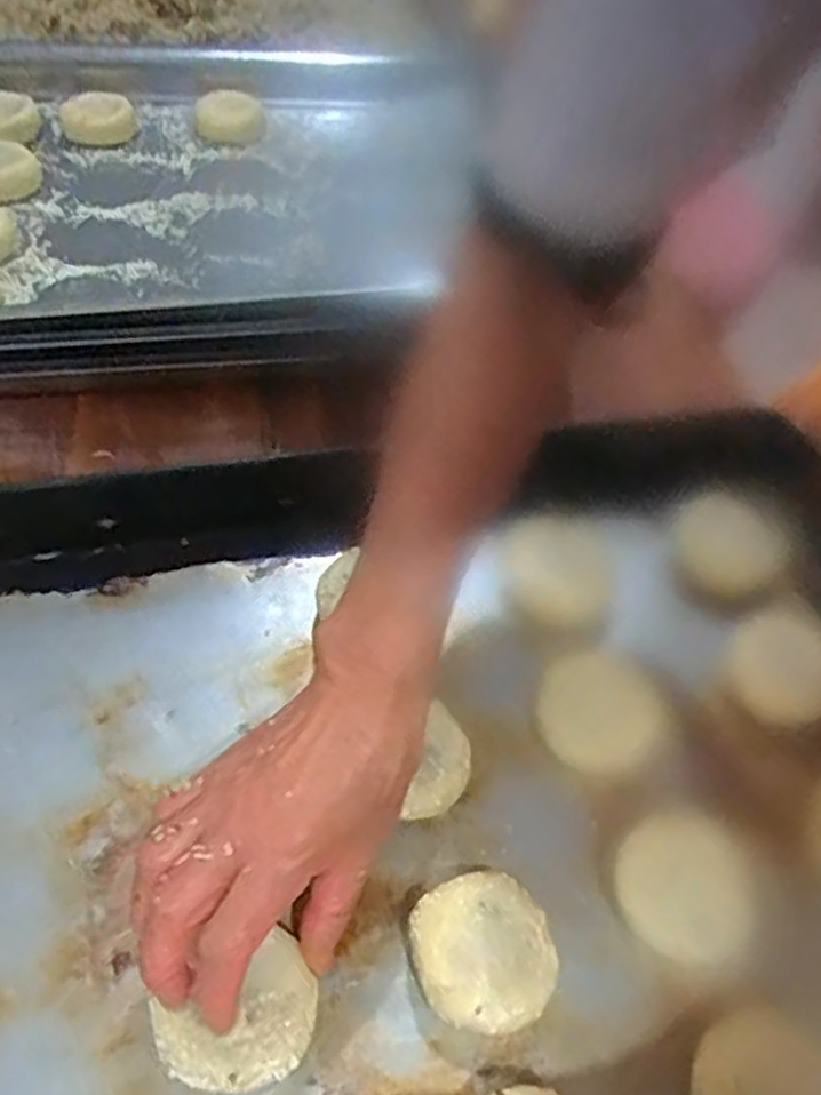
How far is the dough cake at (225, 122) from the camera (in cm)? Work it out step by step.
Endpoints: (194, 119), (265, 119)
Physical size ≈ 6.4 cm
Apparent size = 265 − 194 = 71 px
Focal length ≈ 850 px
Distance = focal length × physical size / apparent size = 850 × 6.4 / 71 = 76.6 cm
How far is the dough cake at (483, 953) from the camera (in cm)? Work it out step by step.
Endpoints: (484, 870), (484, 1036)
Physical size ≈ 6.8 cm
Apparent size = 1036 − 870 = 166 px
Distance = focal length × physical size / apparent size = 850 × 6.8 / 166 = 34.8 cm
